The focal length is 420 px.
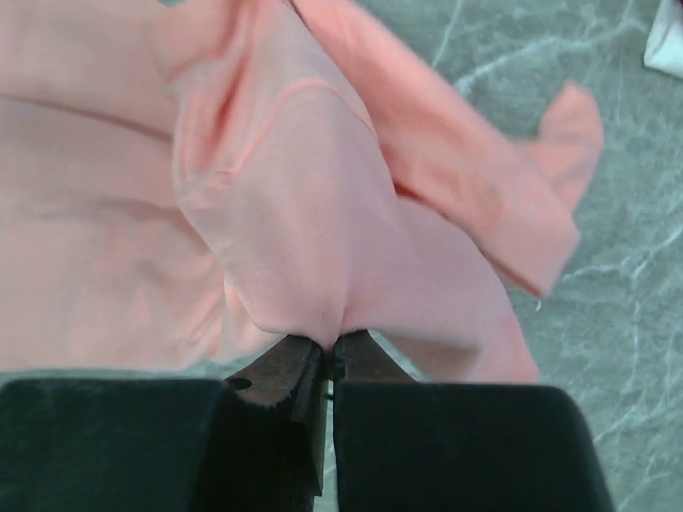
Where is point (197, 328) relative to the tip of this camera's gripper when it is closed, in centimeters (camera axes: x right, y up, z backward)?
(-10.6, -3.6, -15.6)

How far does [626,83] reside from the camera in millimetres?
323

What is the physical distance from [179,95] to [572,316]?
346mm

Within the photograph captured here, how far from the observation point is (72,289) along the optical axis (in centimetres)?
30.0

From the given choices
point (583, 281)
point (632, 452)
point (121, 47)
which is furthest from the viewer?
point (632, 452)

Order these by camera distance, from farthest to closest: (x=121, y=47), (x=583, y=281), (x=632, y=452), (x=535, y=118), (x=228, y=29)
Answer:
(x=632, y=452) > (x=583, y=281) > (x=535, y=118) > (x=121, y=47) > (x=228, y=29)

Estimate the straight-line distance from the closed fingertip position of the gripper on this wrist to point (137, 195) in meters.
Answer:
0.214

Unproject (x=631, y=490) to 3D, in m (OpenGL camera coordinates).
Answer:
(0.264, -0.222, -0.390)

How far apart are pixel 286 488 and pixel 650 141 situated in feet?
1.277

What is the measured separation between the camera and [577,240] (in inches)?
12.72

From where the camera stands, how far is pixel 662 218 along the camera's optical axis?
1.133 feet

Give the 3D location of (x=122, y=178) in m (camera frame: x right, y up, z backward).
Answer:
(-0.160, 0.053, -0.292)

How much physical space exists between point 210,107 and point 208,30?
53 mm

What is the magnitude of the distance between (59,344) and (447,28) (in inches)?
14.37

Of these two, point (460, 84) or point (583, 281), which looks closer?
point (460, 84)

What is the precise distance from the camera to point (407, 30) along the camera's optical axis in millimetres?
299

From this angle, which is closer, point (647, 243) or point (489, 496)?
point (489, 496)

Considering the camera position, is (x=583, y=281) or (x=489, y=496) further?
(x=583, y=281)

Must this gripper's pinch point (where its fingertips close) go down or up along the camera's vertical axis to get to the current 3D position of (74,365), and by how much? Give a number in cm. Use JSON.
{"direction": "down", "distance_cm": 6.4}

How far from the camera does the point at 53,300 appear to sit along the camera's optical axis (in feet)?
0.981

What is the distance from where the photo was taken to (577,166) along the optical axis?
0.325m

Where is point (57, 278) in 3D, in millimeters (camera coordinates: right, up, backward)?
(-209, -18, -296)

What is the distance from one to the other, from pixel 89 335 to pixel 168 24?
225mm

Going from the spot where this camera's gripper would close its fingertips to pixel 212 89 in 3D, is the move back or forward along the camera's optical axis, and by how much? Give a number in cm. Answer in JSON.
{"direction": "forward", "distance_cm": 10.1}

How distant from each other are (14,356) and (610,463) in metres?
0.504

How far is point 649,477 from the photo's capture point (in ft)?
1.277

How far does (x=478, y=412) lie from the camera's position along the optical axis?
32 mm
